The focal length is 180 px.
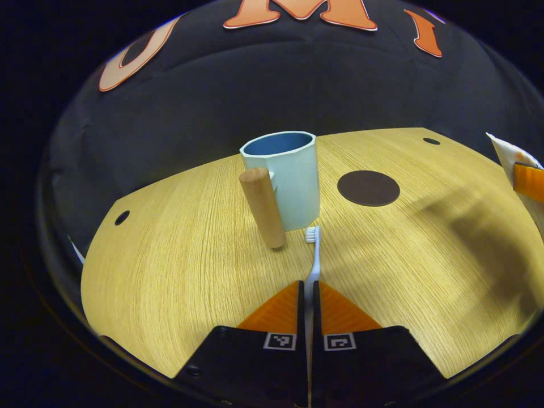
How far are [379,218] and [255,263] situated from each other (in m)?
0.17

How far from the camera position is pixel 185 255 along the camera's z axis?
234 millimetres

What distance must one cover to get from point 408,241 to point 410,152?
0.32 meters

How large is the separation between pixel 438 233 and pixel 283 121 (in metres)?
0.43

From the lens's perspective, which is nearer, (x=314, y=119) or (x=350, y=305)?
(x=350, y=305)

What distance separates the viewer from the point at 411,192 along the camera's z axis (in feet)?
0.76

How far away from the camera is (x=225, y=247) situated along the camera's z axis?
0.23m

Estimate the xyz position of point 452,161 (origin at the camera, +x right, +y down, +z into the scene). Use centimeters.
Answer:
(44.9, -13.3, 27.5)

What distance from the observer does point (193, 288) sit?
18.8 centimetres

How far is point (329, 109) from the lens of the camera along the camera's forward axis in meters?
0.40

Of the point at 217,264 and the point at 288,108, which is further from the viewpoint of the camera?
the point at 288,108

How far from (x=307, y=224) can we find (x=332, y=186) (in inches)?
4.04

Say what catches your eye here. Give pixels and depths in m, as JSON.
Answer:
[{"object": "slim white toothbrush", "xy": [315, 272], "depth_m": 0.170}, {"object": "round wooden peg handle", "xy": [263, 207], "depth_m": 0.156}, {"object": "light wood-grain desktop", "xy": [179, 272], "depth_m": 0.210}]

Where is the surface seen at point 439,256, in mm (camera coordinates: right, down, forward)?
(194, 72, 137)

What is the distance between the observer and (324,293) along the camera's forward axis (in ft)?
0.38

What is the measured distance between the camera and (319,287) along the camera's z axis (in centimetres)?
12.7

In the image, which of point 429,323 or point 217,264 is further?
point 217,264

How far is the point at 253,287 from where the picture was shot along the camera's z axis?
0.583 feet
